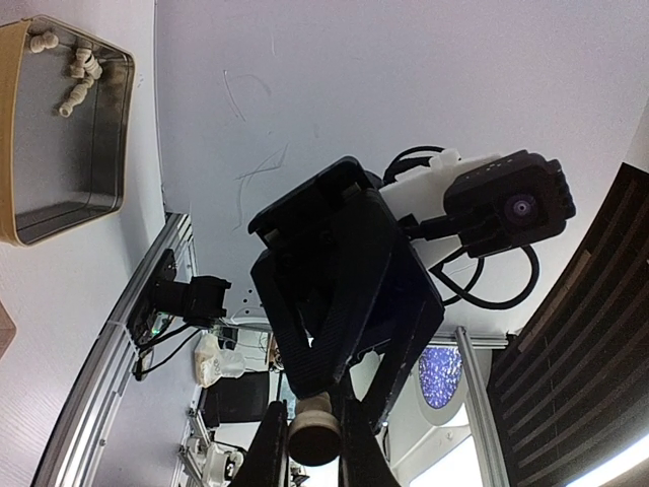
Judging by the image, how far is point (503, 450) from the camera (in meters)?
2.082

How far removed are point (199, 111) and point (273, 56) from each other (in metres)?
0.162

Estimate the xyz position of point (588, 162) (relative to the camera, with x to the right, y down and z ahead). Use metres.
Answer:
(0.584, -0.160, 0.567)

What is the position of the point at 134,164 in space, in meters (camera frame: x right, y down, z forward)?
(-0.279, -0.113, 0.477)

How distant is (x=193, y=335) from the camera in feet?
2.765

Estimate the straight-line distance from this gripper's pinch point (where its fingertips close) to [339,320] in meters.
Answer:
0.032

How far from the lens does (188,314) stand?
1.759 ft

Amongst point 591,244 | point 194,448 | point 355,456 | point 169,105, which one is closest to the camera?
point 355,456

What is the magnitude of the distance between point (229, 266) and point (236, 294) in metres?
0.224

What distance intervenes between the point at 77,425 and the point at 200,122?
1.700 ft

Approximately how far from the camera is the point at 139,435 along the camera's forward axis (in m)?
0.511

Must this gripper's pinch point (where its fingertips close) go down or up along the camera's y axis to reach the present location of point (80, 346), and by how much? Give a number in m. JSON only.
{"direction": "down", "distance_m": 0.089}

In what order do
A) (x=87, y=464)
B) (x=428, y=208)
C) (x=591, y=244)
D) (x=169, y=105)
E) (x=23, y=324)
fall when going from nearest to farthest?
1. (x=428, y=208)
2. (x=23, y=324)
3. (x=87, y=464)
4. (x=169, y=105)
5. (x=591, y=244)

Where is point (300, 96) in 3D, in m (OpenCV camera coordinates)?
(-0.024, -0.235, 0.544)

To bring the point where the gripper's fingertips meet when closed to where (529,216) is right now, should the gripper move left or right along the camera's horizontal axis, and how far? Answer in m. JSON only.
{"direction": "right", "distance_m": 0.096}

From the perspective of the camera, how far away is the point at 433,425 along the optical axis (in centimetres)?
309.1

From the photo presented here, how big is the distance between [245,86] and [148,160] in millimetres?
205

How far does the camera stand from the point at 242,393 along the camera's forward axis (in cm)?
214.2

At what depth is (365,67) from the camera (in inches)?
20.11

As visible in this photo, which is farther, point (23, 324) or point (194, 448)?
point (194, 448)

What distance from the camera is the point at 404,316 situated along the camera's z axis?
150mm

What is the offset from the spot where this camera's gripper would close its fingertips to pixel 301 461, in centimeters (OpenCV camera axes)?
(-0.3, -0.3, -2.7)

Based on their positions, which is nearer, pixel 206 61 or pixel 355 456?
pixel 355 456

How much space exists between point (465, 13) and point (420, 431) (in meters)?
4.325

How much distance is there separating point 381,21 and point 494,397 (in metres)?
2.962

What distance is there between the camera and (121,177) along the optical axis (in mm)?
355

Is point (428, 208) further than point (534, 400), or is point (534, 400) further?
point (534, 400)
